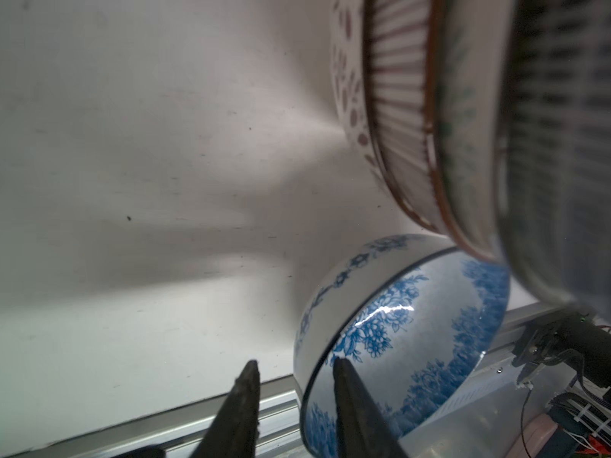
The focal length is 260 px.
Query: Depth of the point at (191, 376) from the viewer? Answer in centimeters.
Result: 14.1 cm
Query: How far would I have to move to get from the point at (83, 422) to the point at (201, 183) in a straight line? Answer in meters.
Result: 0.127 m
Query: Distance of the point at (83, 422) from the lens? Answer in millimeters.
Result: 124 mm
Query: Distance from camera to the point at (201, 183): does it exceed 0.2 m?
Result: nope
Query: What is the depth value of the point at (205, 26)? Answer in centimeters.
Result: 8.2 cm
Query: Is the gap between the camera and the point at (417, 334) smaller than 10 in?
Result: yep
